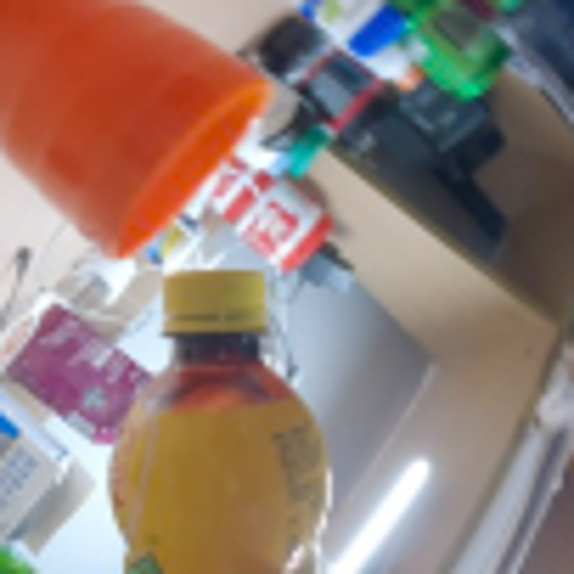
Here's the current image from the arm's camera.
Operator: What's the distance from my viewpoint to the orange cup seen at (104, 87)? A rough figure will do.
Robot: Maybe 11 cm.
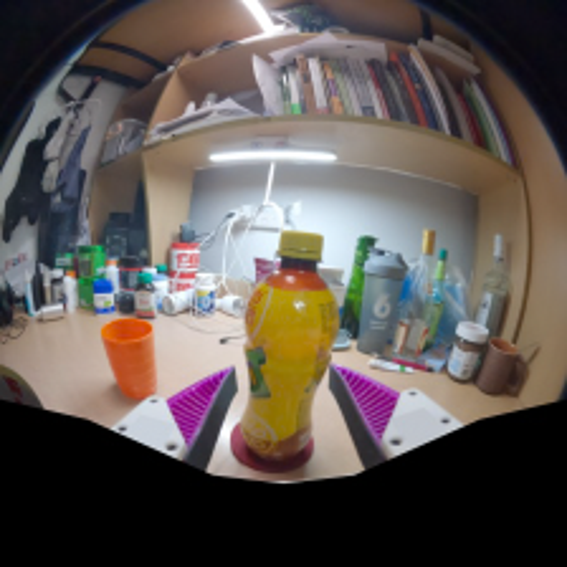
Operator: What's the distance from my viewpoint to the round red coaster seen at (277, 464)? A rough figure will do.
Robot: Maybe 16 cm.
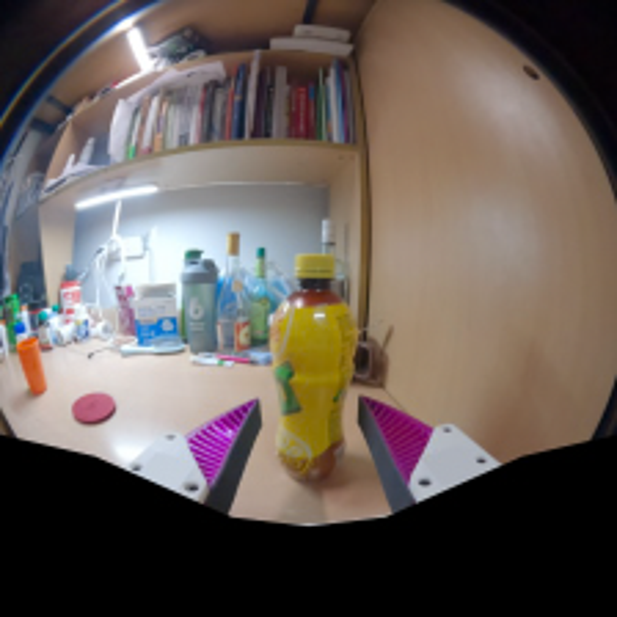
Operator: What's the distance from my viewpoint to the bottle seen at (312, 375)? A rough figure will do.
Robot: Maybe 16 cm.
